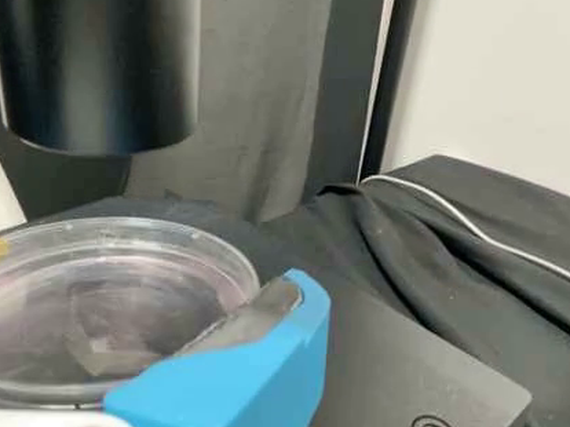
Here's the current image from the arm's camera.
I want to know how far the spot at (x=419, y=372) is from the camera.
1. 195 millimetres
2. 356 millimetres
1.
What's the depth of the spot at (x=468, y=15) in this frame?
1. 776 millimetres
2. 1241 millimetres
3. 1985 millimetres
4. 3175 millimetres
1.
I'd like to know which is nearer the camera: the spot at (x=417, y=205) or the spot at (x=338, y=25).
1. the spot at (x=338, y=25)
2. the spot at (x=417, y=205)
2.
How far back from the spot at (x=420, y=404) is the spot at (x=518, y=338) along the optical axis?
1. 322 millimetres
2. 180 millimetres
3. 101 millimetres
4. 577 millimetres
1.
Quick check: how far is the spot at (x=417, y=205) from the spot at (x=419, y=372)?
1. 999 millimetres
2. 493 millimetres
2.
